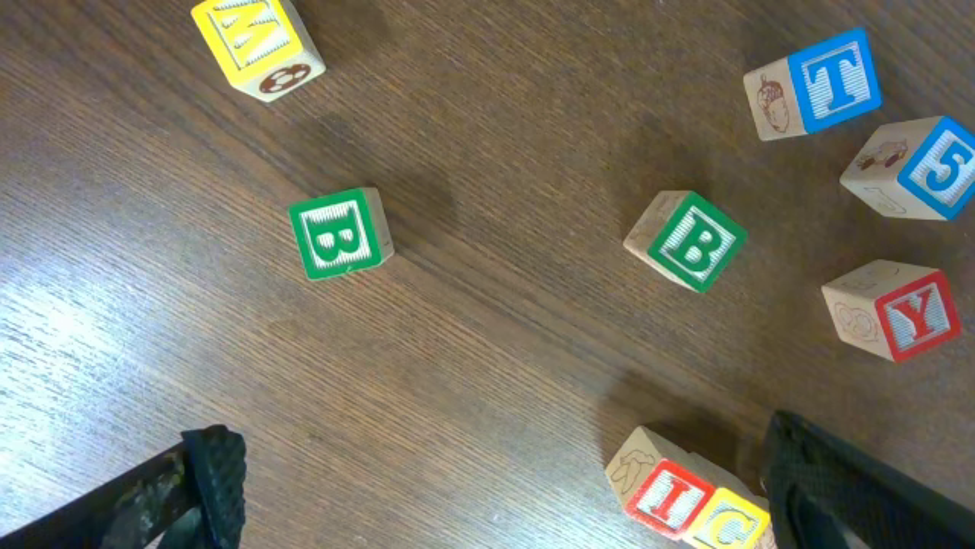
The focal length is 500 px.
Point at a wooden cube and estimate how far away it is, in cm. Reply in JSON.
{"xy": [888, 299], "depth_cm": 19.9}
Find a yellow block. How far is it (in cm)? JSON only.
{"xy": [728, 525], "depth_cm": 21.3}
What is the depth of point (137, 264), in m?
0.217
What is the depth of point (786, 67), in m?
0.183
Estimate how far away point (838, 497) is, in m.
0.068
